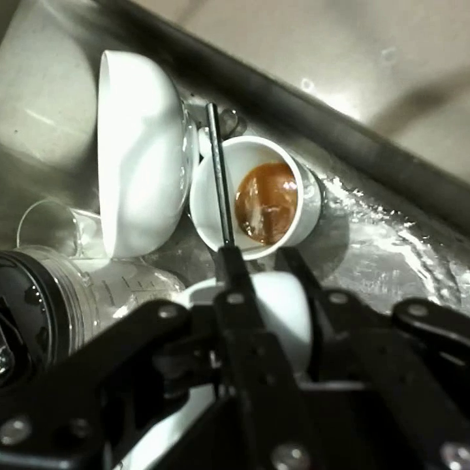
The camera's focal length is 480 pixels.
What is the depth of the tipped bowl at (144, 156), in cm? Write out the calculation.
Physical span ≈ 14.1 cm
Edges: (145, 57), (145, 254)
Span in the image = 254 - 57 = 197 px
Distance = focal length * physical span / span in the image = 480 * 14.1 / 197 = 34.4 cm
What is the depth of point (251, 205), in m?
0.395
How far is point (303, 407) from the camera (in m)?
0.080
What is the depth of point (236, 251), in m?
0.163
